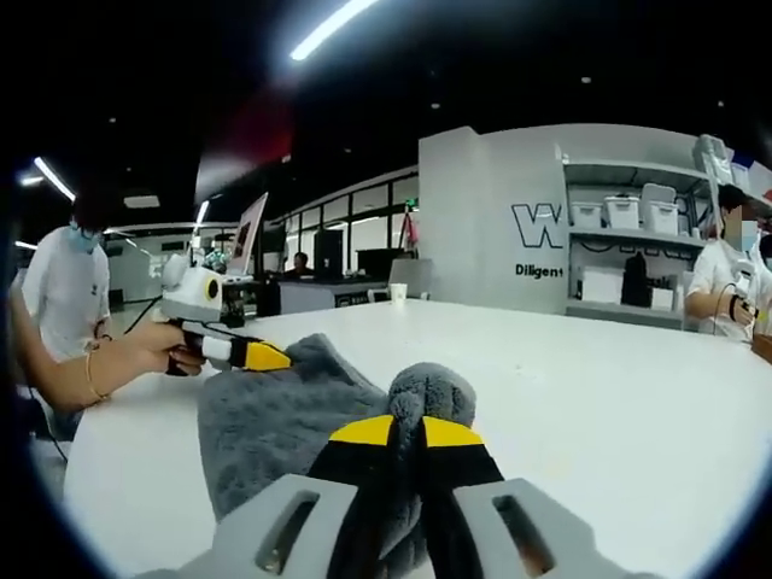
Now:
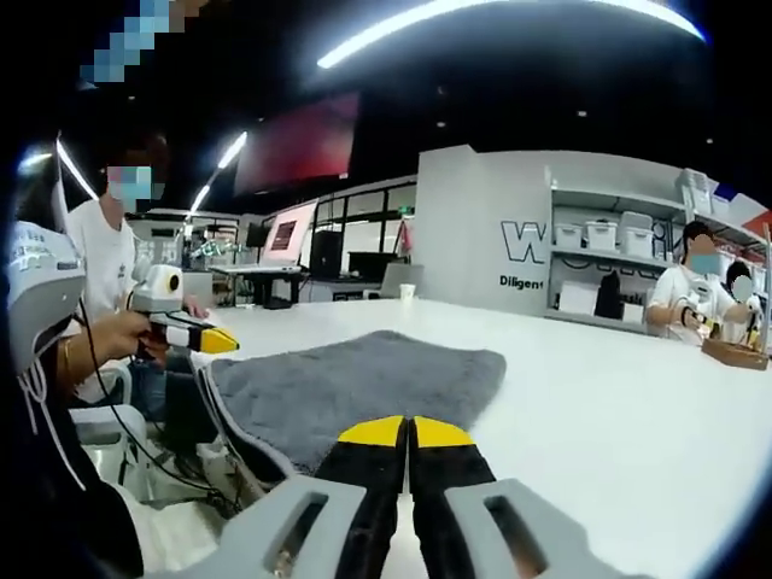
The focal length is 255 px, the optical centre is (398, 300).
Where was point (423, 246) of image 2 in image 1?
[431, 239]
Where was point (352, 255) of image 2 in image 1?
[360, 253]
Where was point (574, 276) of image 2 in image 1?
[596, 261]
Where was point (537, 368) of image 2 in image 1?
[552, 452]
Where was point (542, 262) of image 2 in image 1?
[560, 246]
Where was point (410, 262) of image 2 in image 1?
[418, 256]
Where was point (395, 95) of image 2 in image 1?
[382, 81]
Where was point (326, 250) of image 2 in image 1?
[326, 251]
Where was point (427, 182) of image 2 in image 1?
[429, 170]
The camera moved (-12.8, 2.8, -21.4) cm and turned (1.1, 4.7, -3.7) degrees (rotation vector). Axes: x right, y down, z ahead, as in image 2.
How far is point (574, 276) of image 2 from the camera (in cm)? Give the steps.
Match in image 1: (596, 261)
Lens distortion: too large to triangulate
Estimated depth ≈ 229.1 cm
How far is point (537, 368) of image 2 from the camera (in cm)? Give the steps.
Match in image 1: (552, 452)
Lens distortion: too large to triangulate
Estimated depth ≈ 38.7 cm
